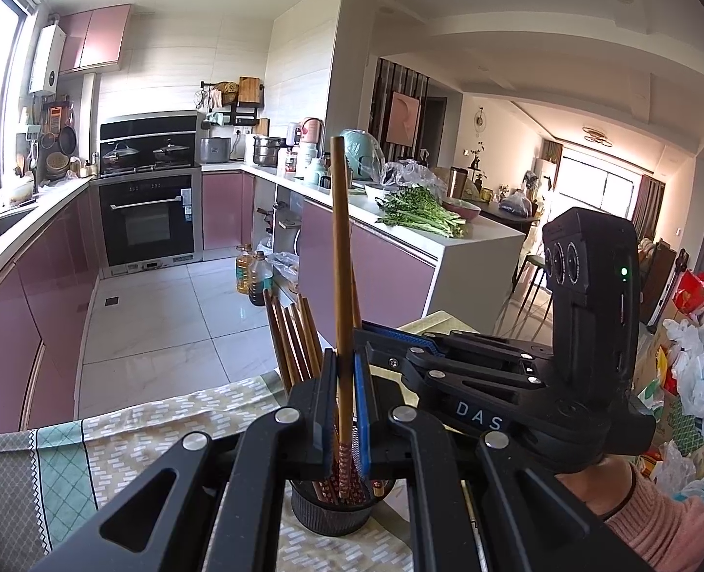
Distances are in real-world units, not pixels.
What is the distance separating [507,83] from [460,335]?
4.577 meters

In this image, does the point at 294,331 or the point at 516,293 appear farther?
the point at 516,293

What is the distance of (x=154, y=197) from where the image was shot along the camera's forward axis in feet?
5.843

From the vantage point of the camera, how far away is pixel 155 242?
194.0 cm

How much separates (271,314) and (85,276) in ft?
6.665

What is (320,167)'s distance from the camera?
57.96 inches

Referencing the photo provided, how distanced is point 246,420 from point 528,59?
11.662 feet

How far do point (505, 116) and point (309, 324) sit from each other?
19.910 ft

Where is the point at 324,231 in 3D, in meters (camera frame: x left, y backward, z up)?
(0.121, -1.293, 0.239)

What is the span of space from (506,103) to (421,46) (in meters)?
2.809

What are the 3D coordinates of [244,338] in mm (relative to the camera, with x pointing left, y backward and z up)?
(582, -1546, -290)

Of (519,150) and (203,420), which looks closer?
(203,420)

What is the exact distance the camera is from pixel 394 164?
1203mm

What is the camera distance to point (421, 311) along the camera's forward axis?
2.930ft

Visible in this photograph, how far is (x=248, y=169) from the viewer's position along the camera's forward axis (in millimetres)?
1954

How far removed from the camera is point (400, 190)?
1003 millimetres

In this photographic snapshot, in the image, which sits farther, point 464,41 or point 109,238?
point 464,41

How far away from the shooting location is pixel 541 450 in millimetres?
85

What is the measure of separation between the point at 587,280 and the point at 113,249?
251.0cm

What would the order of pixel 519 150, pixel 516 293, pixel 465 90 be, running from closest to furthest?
pixel 516 293 < pixel 465 90 < pixel 519 150

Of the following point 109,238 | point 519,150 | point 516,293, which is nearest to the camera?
point 109,238

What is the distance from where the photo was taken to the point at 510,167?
16.930 ft

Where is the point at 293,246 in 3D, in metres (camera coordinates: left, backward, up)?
(0.358, -1.795, 0.239)
